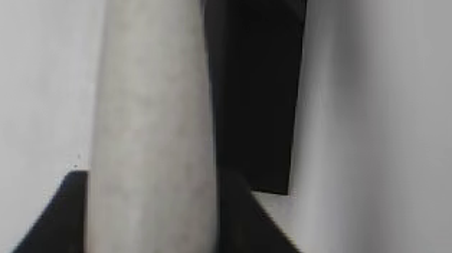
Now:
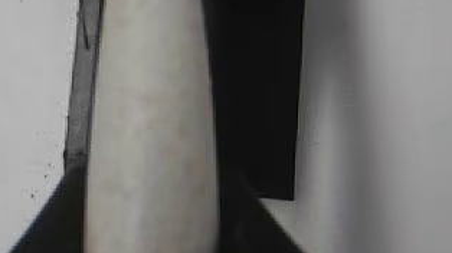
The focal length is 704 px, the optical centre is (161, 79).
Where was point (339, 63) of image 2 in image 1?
[330, 84]
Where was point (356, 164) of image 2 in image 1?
[340, 170]
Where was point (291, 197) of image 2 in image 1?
[285, 192]
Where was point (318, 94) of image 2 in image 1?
[311, 108]
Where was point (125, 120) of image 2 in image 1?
moved
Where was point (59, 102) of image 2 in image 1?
[89, 105]
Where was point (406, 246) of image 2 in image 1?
[379, 241]
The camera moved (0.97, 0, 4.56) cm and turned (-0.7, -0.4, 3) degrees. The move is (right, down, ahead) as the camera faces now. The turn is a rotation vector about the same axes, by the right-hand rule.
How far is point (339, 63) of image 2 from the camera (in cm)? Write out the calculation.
Same point in image 1: (330, 84)
Lens distortion: small
Corrected for the turn = (330, 84) rotated by (0.7, 0.4, -3) degrees = (335, 66)
Parallax in x = 335 − 339 = -4 px, too small to triangulate
Depth by eye ≈ 25.7 cm
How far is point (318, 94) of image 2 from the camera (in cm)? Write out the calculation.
Same point in image 1: (311, 108)
Lens distortion: small
Corrected for the turn = (311, 108) rotated by (0.7, 0.4, -3) degrees = (317, 91)
Parallax in y = 91 − 94 = -3 px, too small to triangulate
Depth by eye ≈ 25.7 cm
